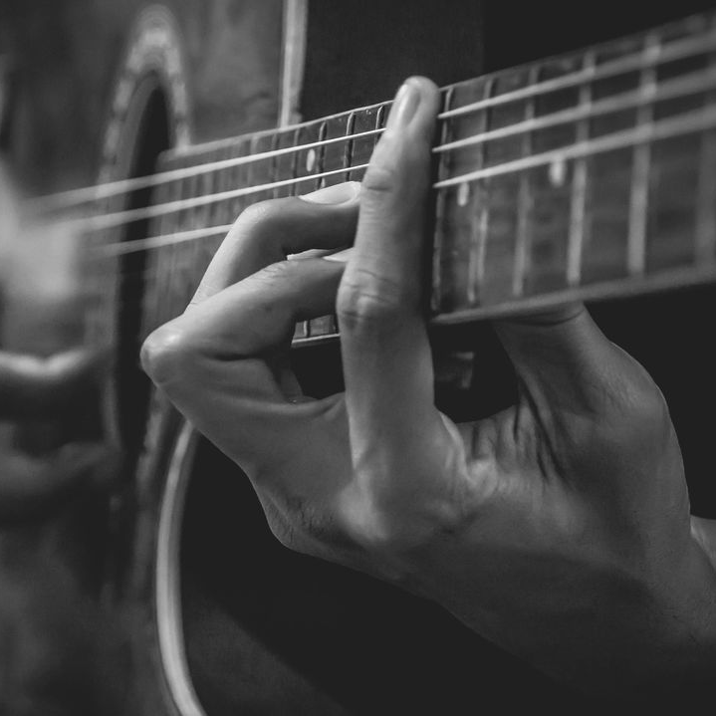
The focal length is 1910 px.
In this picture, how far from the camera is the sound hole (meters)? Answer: approximately 0.486 m
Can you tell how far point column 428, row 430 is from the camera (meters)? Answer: approximately 0.330 m
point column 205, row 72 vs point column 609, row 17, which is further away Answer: point column 205, row 72
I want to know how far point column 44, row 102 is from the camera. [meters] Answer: approximately 0.574 m
